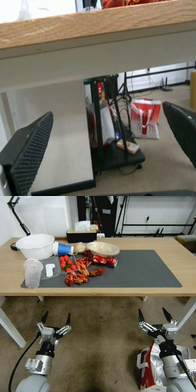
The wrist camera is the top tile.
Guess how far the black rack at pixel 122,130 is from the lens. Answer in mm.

about 1048 millimeters

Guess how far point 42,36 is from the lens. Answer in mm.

about 152 millimeters

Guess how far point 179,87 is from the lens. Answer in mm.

about 3049 millimeters

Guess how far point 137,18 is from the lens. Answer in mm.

about 159 millimeters

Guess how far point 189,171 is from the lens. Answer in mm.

about 986 millimeters

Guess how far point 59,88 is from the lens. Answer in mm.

about 826 millimeters

